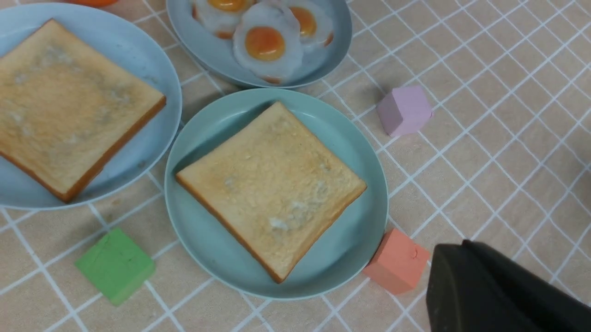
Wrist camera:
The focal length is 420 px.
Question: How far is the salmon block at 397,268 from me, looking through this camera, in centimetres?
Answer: 32.0

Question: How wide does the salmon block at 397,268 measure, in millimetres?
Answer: 39

